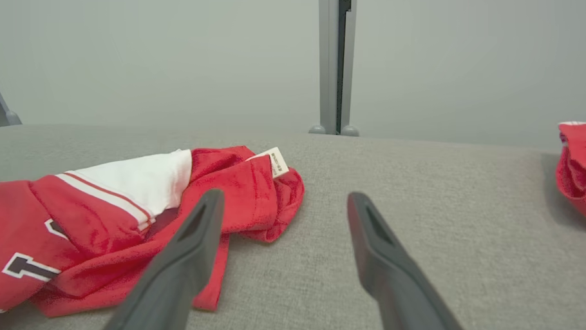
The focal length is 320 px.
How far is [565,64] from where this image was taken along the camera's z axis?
0.520 m

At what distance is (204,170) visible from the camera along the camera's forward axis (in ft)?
0.863

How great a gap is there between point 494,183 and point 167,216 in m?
0.283

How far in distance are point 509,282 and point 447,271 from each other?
3.6 centimetres

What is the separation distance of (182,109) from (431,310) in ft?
2.537

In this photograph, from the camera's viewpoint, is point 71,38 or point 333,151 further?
point 71,38

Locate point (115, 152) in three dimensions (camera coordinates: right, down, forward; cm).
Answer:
(-21.4, -1.5, 37.3)

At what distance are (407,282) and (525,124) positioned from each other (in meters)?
0.661

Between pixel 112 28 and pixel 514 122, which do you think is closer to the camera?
pixel 514 122

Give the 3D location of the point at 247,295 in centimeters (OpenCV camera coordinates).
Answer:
(-2.8, 8.0, 18.8)

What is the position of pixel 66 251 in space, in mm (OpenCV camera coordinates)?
(-138, 52, 183)

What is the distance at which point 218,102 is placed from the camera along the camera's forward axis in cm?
72.4

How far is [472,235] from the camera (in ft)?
0.732

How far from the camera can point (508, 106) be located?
1.889 ft

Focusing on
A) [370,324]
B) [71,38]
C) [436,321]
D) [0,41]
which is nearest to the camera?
[436,321]

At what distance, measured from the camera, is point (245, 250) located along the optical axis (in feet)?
0.716

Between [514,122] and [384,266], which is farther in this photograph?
[514,122]

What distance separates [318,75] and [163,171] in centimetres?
45.6

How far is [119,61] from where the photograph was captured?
735 mm

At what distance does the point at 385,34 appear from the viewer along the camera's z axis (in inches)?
22.50

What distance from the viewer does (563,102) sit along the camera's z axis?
54.9 cm

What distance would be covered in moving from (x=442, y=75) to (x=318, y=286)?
524 mm

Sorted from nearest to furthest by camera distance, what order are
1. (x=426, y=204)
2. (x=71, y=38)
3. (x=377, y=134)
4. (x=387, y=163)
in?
(x=426, y=204)
(x=387, y=163)
(x=377, y=134)
(x=71, y=38)
